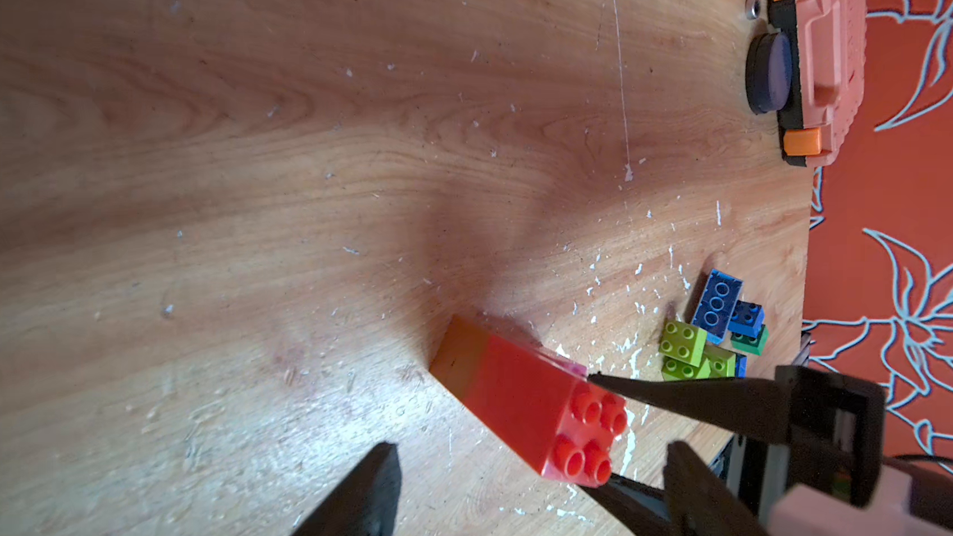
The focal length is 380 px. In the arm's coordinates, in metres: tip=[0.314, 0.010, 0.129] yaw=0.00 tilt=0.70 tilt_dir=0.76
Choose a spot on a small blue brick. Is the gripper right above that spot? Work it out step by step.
Small blue brick: at (746, 322)
Going straight down, the gripper lands at: (412, 352)
Error right in the image ≈ 0.305 m
Error up in the image ≈ -0.017 m (measured parallel to the ground, though from here the point appears above the landing spot)
Image right, in the arm's axes = (cos(yaw), sin(yaw)) = (cos(0.00), sin(0.00)) = (1.000, 0.000)
Image up, in the arm's axes = (-sin(yaw), cos(yaw)) = (0.000, 1.000)
Move = error right × image right + error up × image up = 0.305 × (1.000, 0.000) + (-0.017) × (0.000, 1.000) = (0.305, -0.017) m
New position = tip + move = (0.314, 0.010) + (0.305, -0.017) = (0.619, -0.007) m
Distance to move = √(0.305² + (-0.017)²) = 0.305 m
Lined up (within 0.02 m)? 0.305 ≥ 0.02, so no
